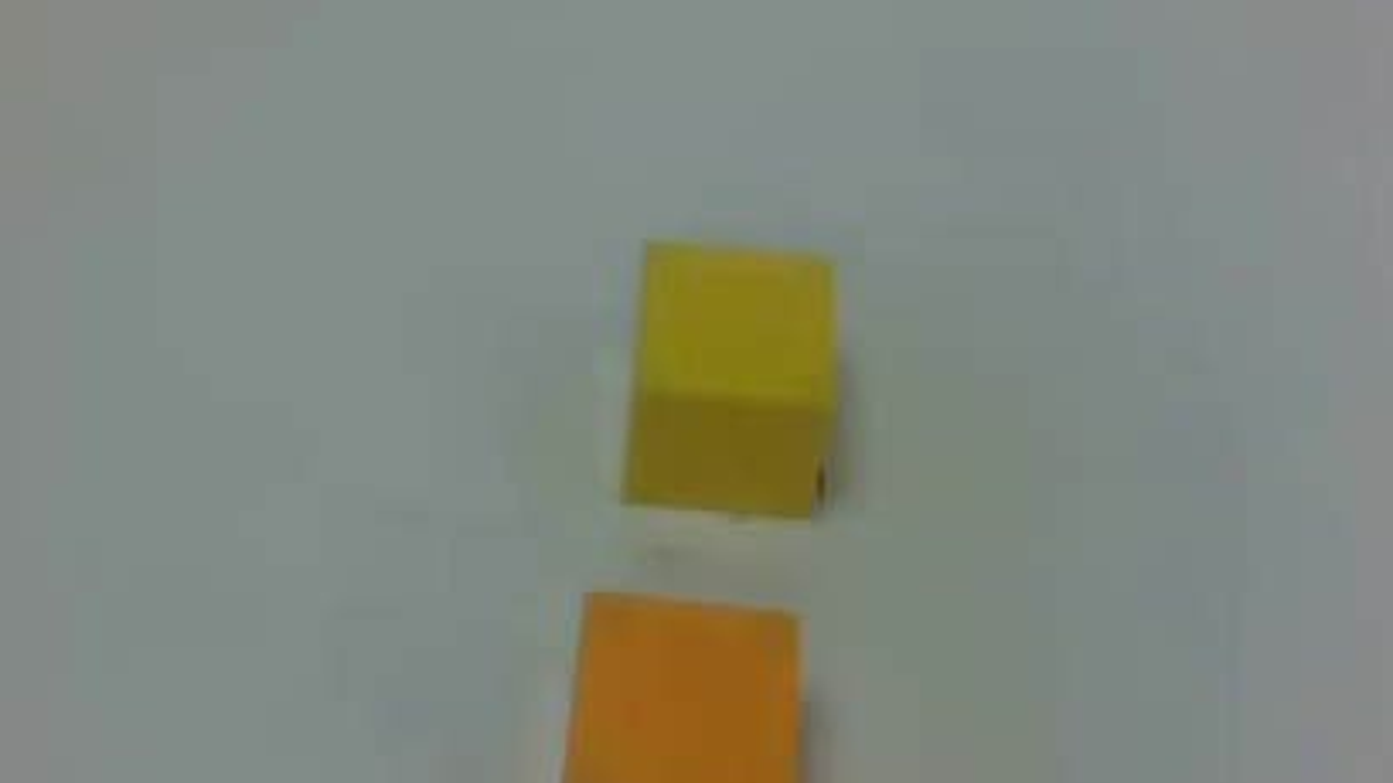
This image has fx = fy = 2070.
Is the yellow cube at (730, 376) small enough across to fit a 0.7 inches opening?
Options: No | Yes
No
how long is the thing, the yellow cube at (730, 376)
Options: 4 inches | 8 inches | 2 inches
2 inches
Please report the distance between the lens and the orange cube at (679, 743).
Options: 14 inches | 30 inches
14 inches
